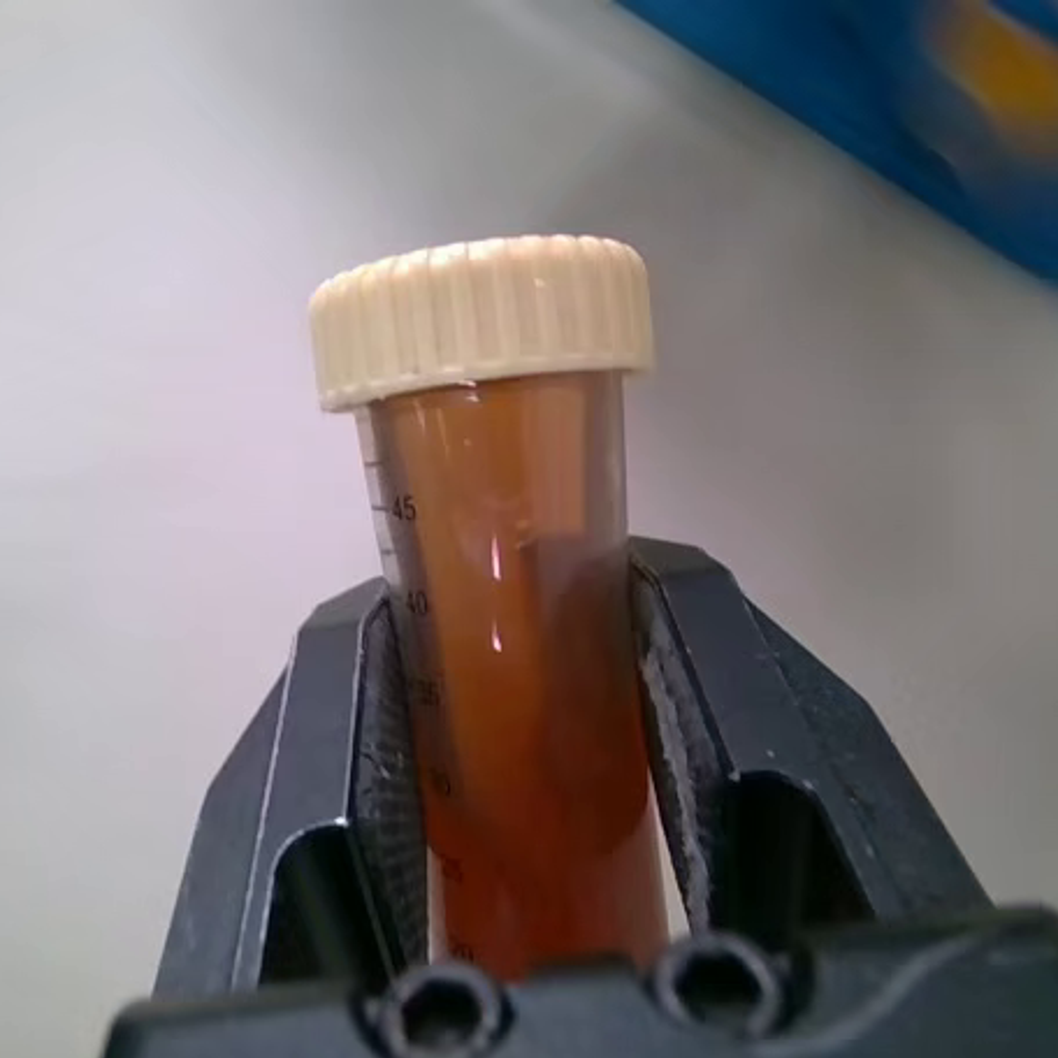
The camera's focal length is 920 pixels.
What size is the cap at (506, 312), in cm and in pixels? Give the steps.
Real size ≈ 3.1 cm
Endpoints: (314, 337), (647, 294)
Size in pixels = √((647 − 314)² + (337 − 294)²) = 336 px
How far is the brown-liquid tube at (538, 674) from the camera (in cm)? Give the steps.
Real size ≈ 2.1 cm
Endpoints: (410, 690), (633, 663)
Size in pixels = √((633 − 410)² + (690 − 663)²) = 225 px
Distance from the camera = focal length × real size ÷ size in pixels = 920 × 2.1 ÷ 225 = 8.6 cm
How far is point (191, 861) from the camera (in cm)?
6.3
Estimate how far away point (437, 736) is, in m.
0.09
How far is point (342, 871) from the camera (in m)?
0.06
